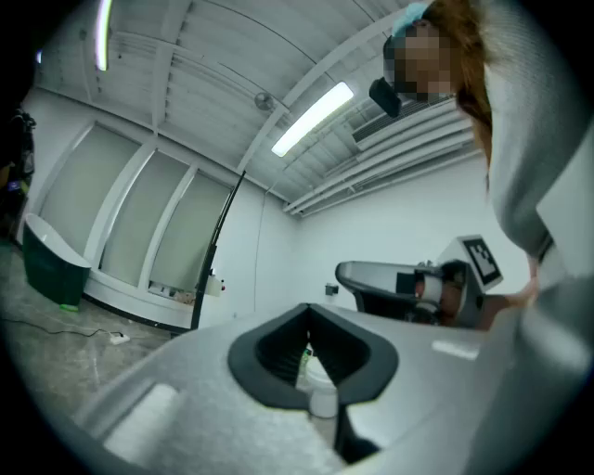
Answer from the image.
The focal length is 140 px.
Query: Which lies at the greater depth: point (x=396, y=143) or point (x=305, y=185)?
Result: point (x=305, y=185)
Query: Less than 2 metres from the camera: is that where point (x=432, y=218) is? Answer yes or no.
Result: Yes
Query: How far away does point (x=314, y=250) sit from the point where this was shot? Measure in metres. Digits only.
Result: 2.36
